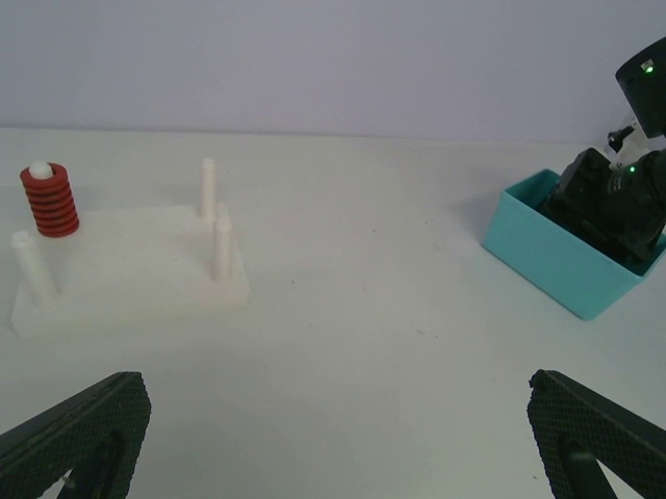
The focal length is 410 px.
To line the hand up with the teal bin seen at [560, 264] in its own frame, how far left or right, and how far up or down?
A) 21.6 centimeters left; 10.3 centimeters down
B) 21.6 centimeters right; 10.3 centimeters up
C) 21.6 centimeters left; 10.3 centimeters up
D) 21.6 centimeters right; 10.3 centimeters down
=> D
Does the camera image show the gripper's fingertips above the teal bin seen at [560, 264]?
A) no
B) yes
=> A
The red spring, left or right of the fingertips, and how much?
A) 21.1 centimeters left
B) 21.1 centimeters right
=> A
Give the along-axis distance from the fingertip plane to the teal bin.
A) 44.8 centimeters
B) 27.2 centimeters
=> B
